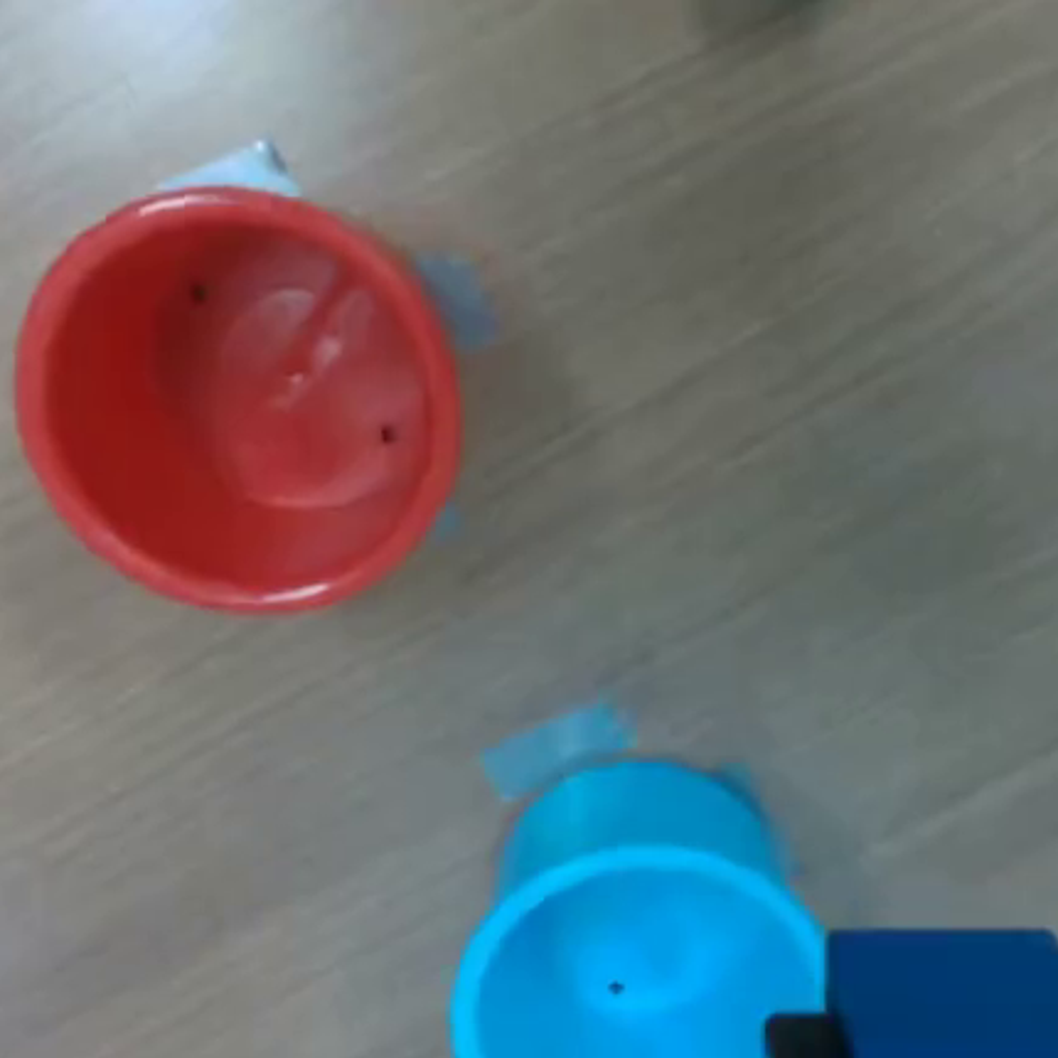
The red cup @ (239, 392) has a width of 4 inches.
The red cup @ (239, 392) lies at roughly 16 inches from the camera.
